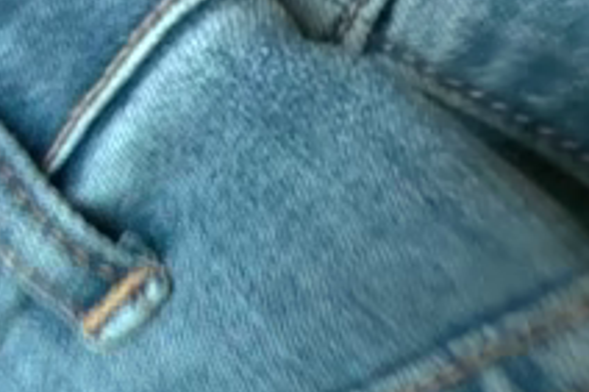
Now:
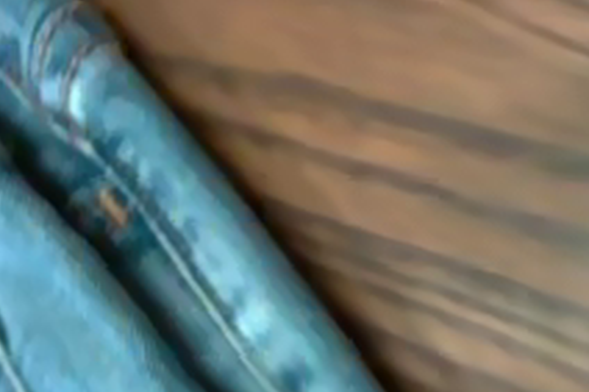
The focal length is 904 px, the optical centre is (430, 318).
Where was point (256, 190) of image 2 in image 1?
out of view
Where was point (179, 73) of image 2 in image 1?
out of view
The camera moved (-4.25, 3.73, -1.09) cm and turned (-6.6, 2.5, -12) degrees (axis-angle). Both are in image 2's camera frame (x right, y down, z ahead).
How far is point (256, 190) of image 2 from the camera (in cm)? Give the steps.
Match in image 1: out of view, so can't triangulate
Estimated depth ~ 15.6 cm
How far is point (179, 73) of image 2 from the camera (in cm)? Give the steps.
Match in image 1: out of view, so can't triangulate
Estimated depth ~ 16.0 cm
